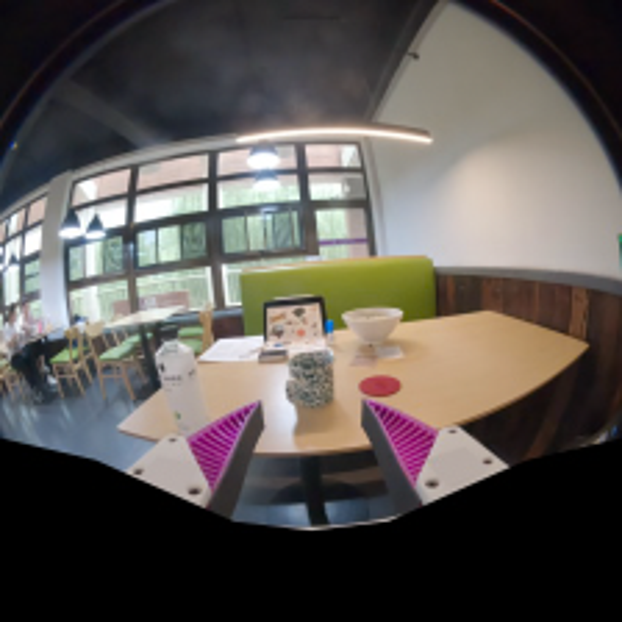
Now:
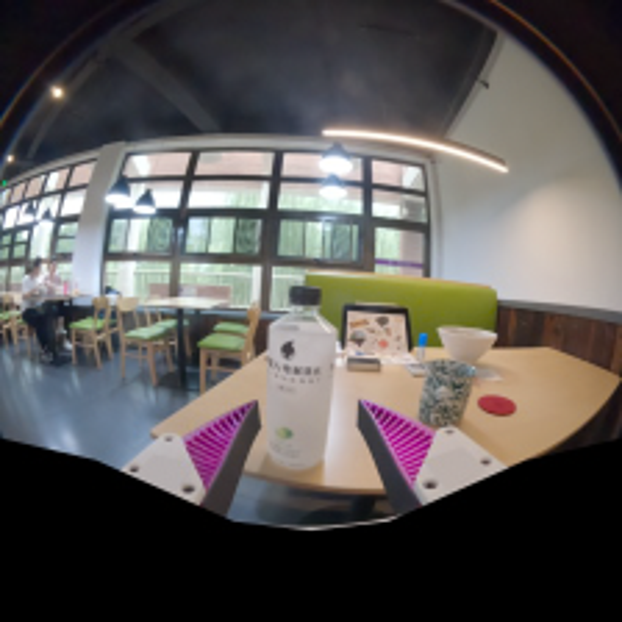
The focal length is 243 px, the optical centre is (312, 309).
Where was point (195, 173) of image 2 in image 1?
[137, 188]
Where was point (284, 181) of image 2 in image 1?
[221, 181]
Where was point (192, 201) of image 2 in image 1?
[138, 215]
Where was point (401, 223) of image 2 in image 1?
[341, 202]
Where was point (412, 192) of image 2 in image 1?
[350, 170]
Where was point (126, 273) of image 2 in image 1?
[89, 297]
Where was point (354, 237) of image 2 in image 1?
[294, 224]
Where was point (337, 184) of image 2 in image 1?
[269, 177]
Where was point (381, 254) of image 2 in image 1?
[325, 235]
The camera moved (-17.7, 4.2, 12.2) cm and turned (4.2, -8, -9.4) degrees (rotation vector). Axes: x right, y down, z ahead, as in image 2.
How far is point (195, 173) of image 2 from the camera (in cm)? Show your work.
Match in image 1: (137, 188)
Lens distortion: too large to triangulate
Depth ~ 293.7 cm
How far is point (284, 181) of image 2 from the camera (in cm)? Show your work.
Match in image 1: (221, 181)
Lens distortion: too large to triangulate
Depth ~ 311.9 cm
